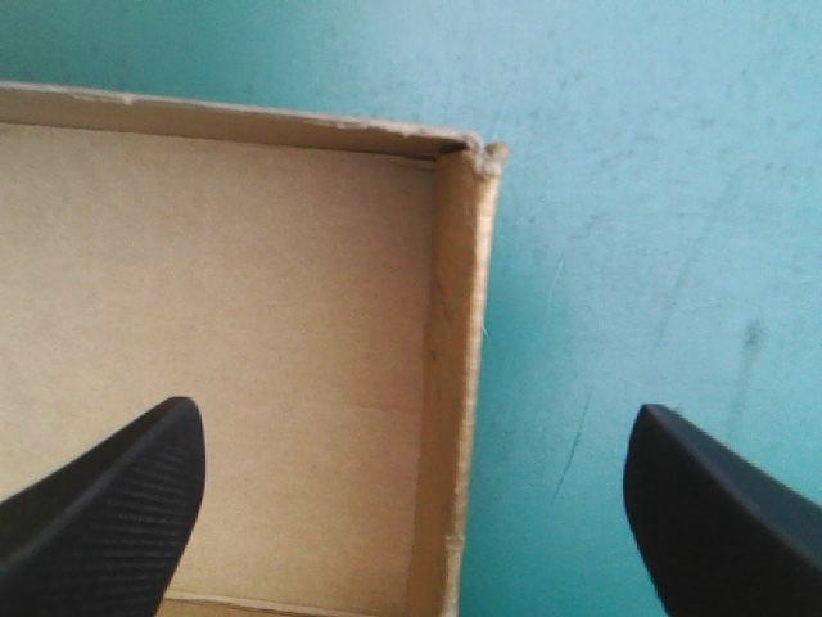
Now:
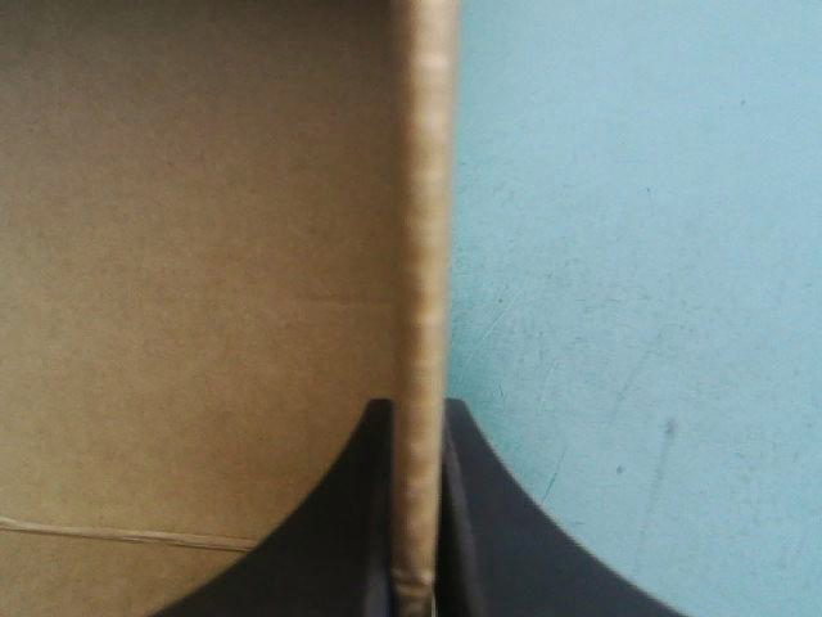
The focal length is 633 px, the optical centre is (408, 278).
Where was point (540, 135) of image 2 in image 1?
out of view
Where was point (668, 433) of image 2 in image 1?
[749, 345]
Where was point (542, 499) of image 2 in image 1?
[561, 472]
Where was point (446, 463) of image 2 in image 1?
on the gripper
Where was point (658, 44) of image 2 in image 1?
out of view
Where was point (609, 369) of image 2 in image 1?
[648, 260]
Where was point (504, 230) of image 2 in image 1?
[443, 43]
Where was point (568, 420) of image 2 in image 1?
[589, 353]
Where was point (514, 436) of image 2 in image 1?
[507, 390]
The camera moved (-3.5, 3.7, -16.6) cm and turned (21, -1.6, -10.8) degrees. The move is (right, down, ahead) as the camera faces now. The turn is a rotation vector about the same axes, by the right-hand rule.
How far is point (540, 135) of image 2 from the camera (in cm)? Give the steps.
Match in image 1: out of view, so can't triangulate
Depth by eye ≈ 41.6 cm
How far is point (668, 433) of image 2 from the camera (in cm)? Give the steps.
Match in image 1: (749, 345)
Lens distortion: small
Corrected for the turn = (749, 345) rotated by (-21, 1.6, 10.8) degrees = (776, 683)
Shift in y = 683 - 433 = 250 px
Pixels from centre = 683 - 278 = 405 px
Depth = (focal length * move down - pixels from centre * move ahead) / shift = (633 * 3.7 - 405 * (-16.6)) / 250 = (2342.1 - (-6723)) / 250 = 9065.1 / 250 = 36.3 cm
